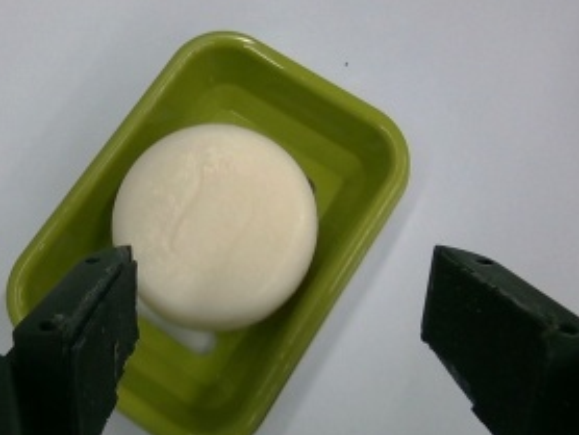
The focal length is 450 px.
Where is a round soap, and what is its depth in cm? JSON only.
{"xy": [215, 221], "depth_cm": 13.5}
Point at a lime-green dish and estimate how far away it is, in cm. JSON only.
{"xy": [196, 398], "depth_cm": 15.7}
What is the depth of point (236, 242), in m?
0.135
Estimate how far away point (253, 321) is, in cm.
13.9
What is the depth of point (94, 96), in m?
0.199
